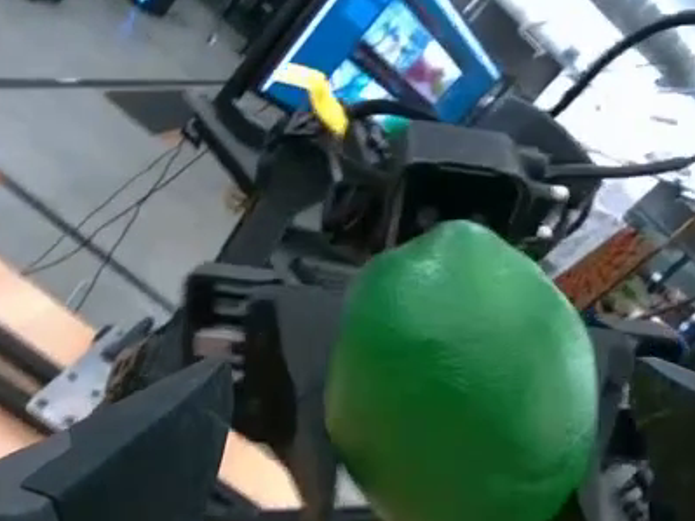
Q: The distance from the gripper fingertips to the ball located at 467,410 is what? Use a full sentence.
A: Distance from the claw tips to the ball located at 467,410 is estimated at 0.014 m.
